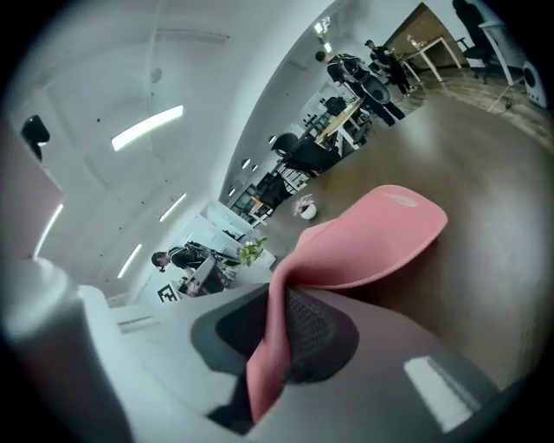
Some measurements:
how far between the surface at (280,253) and the surface at (232,130)
In centimetres, please.
Roughly 339 cm in a straight line.
Tell me the distance between the camera and the surface at (282,150). In centimetres, please.
Roughly 103 cm from the viewpoint.
Say which is more distant from the camera: the surface at (231,155) or the surface at (232,130).
The surface at (231,155) is further.
Estimate the true distance between the surface at (282,150) and the surface at (329,202). In centimetres, please.
The distance is about 79 cm.
From where this photo was taken, how far away is the surface at (329,202) (centimetres)?
About 45 cm from the camera.
The surface at (207,151) is how far from the camera (centimetres)?
347 cm, roughly.
